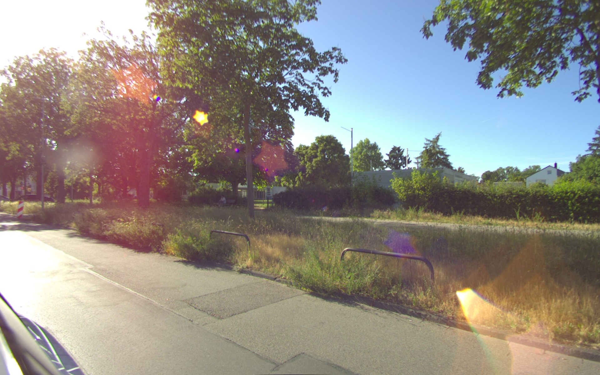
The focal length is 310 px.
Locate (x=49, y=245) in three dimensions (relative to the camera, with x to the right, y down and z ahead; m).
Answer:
(-7.26, 1.70, 9.20)

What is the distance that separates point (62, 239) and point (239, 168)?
1499 centimetres

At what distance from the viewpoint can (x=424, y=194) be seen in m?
15.4

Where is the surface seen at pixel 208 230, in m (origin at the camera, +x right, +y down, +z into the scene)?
(-2.44, 1.19, 8.77)

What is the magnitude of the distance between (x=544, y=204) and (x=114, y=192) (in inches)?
1835

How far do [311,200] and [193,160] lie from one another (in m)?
10.8

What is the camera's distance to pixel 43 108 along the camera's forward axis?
29.5 m

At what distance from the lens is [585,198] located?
1168 cm

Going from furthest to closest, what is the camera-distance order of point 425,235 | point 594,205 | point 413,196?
1. point 413,196
2. point 594,205
3. point 425,235

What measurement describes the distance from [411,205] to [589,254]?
1066 cm

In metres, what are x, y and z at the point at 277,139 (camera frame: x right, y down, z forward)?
(-1.66, -4.16, 28.28)

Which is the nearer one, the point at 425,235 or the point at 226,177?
the point at 425,235

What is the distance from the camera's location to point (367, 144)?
67028 millimetres

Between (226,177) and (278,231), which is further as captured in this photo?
(226,177)

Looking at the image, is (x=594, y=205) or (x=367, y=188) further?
(x=367, y=188)

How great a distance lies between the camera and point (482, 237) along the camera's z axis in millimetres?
7400

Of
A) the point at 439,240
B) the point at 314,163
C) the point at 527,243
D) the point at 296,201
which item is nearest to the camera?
the point at 527,243

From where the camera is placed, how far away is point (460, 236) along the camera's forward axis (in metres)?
8.10

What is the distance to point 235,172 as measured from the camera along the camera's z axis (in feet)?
80.1

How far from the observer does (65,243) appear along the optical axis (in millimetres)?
9566

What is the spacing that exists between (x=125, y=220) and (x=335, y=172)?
2953 centimetres

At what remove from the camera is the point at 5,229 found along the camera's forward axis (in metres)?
13.2

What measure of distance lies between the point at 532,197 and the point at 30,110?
113ft
